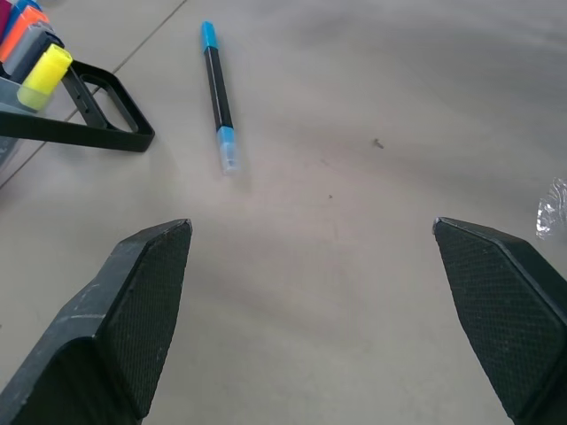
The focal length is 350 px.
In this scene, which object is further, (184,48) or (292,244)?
(184,48)

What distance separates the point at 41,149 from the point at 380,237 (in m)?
0.225

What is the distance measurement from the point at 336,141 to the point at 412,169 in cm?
5.0

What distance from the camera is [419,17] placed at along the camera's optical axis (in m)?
0.274

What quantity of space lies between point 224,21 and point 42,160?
173 mm

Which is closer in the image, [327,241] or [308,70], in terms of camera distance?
[327,241]

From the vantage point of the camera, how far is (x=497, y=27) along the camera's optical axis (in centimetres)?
26.5

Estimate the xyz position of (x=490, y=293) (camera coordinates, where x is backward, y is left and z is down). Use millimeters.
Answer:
(-75, -45, 17)

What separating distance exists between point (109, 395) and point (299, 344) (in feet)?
0.381

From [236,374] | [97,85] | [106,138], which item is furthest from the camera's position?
[97,85]

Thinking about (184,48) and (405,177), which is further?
(184,48)

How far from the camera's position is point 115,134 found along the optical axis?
0.205m

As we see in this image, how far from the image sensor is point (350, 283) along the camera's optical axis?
0.180 metres

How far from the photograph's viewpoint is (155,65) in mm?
261

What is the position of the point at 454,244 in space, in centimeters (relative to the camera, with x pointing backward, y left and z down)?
(-9.0, -4.4, 0.8)

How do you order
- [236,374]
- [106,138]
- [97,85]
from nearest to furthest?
[236,374] → [106,138] → [97,85]

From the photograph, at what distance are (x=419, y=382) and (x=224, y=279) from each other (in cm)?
10.5

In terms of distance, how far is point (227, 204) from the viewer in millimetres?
205

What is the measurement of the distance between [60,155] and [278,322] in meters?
0.179

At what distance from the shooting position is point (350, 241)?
0.626 ft

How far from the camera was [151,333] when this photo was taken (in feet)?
0.237

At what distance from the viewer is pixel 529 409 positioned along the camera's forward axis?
6.3 centimetres

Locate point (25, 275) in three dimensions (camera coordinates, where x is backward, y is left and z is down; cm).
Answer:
(-18.9, 14.1, 3.4)
